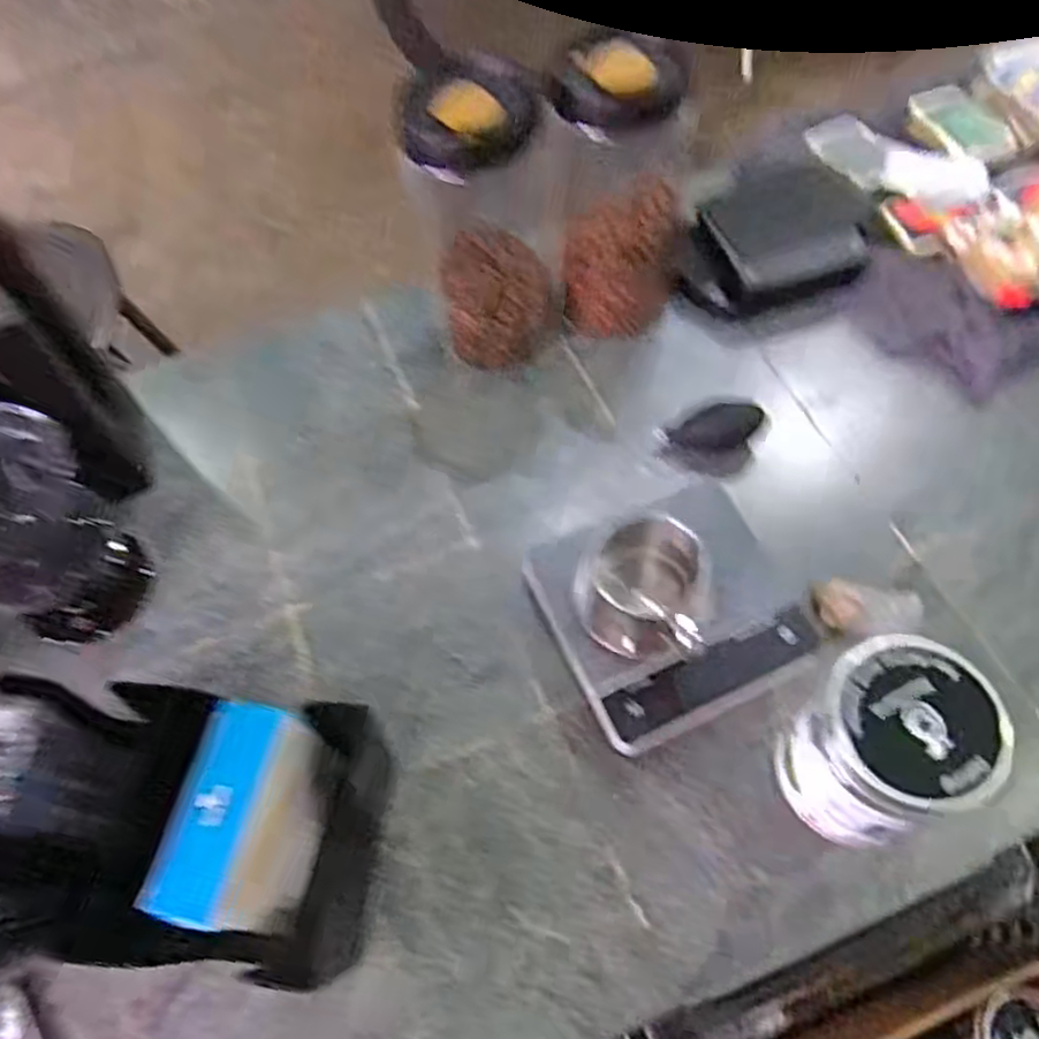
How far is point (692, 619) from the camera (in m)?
0.548
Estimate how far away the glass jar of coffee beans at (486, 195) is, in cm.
61.9
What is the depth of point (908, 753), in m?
0.412
